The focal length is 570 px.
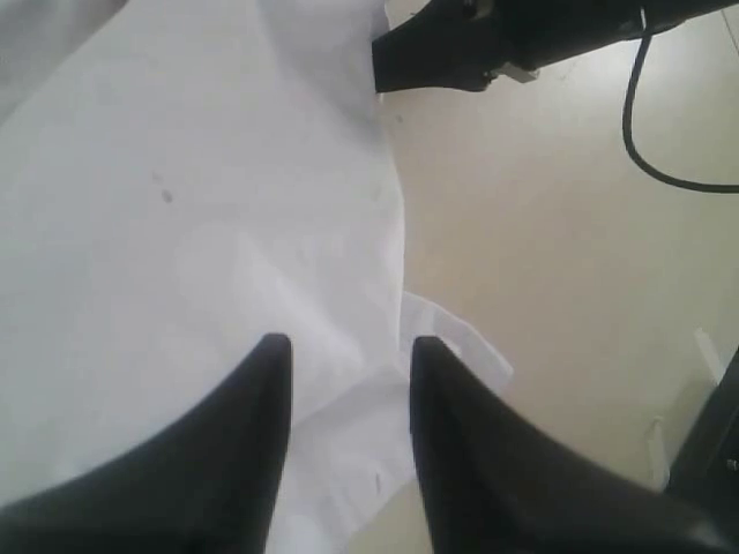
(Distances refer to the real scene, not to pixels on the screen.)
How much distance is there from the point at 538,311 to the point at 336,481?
0.591ft

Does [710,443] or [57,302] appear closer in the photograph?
[57,302]

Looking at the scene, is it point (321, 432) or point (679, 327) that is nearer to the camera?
point (321, 432)

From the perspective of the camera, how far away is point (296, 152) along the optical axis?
0.299 m

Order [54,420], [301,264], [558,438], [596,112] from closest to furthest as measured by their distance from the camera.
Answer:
[558,438]
[54,420]
[301,264]
[596,112]

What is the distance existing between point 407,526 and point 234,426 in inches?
10.19

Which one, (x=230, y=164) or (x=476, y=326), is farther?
(x=476, y=326)

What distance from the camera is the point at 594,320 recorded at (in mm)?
411

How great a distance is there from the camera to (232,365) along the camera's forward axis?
0.266 metres

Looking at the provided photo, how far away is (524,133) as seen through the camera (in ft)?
1.311

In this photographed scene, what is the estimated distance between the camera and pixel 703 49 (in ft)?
1.819

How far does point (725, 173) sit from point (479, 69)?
397 millimetres

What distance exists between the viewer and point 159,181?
10.25 inches

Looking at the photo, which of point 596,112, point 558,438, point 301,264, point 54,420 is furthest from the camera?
point 596,112

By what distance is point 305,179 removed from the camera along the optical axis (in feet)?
0.983

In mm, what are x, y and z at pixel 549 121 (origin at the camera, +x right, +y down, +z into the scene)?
(132, -94, 416)

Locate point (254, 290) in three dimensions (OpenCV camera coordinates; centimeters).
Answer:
(-5.5, 1.9, 27.7)

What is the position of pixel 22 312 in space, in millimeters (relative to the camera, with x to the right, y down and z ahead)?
(-136, 24, 226)

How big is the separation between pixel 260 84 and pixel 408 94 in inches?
3.87

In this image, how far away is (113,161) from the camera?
251 millimetres

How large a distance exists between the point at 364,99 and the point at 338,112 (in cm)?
1.9

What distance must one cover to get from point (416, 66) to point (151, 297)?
0.557 feet

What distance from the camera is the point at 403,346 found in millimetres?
314
